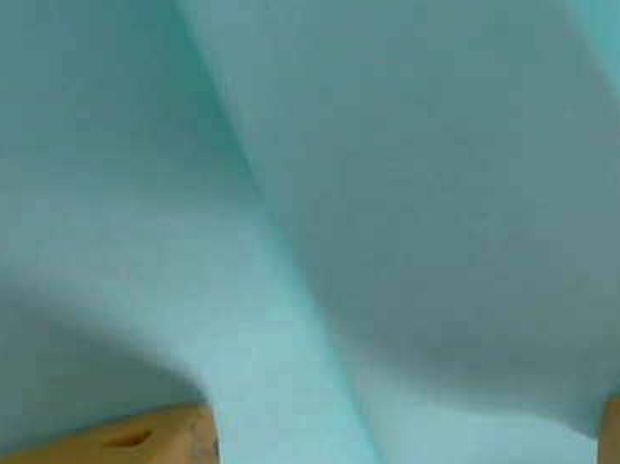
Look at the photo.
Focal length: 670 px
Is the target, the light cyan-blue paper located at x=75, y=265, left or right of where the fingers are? left
